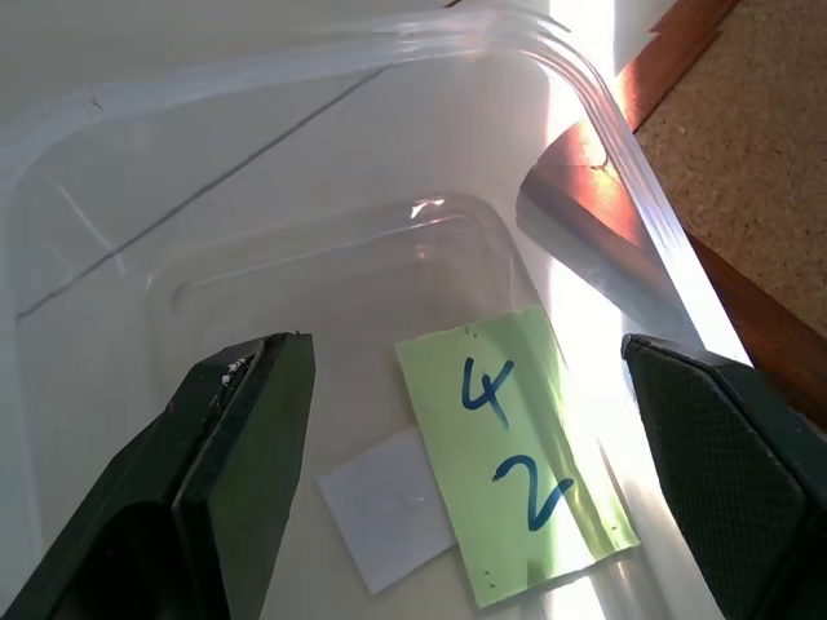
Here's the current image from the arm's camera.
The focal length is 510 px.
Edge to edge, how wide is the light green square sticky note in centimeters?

Approx. 5.0 centimeters.

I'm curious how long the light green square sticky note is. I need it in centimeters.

Approx. 8.0 centimeters.

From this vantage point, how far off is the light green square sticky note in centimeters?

Approx. 15.3 centimeters.

